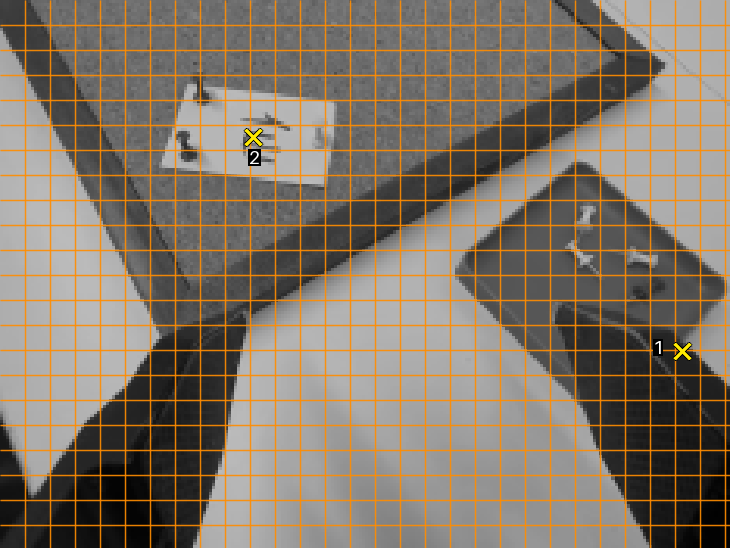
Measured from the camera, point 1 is 7.1 cm away.
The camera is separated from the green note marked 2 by 21.2 cm.
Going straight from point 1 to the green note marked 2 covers 19.0 cm.
